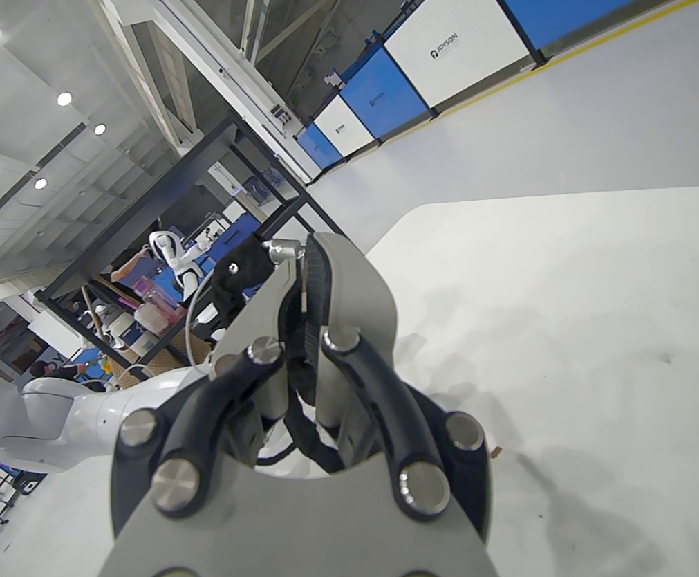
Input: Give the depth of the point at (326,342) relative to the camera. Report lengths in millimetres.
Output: 90 millimetres.
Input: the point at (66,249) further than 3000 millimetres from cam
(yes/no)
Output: Yes.
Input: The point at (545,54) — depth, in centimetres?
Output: 319.8 centimetres.
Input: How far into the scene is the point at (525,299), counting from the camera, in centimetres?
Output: 36.4 centimetres.
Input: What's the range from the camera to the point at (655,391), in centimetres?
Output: 23.1 centimetres.
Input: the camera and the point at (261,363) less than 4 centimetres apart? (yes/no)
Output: No.
